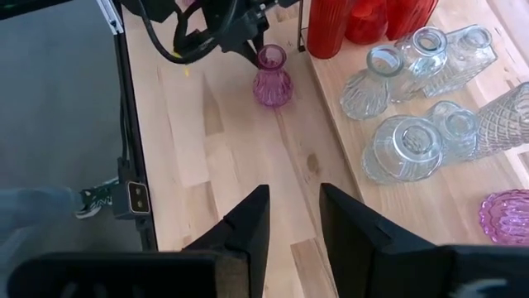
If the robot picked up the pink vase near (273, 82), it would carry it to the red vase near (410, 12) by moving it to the right in the frame.
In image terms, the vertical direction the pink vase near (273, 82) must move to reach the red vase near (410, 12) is up.
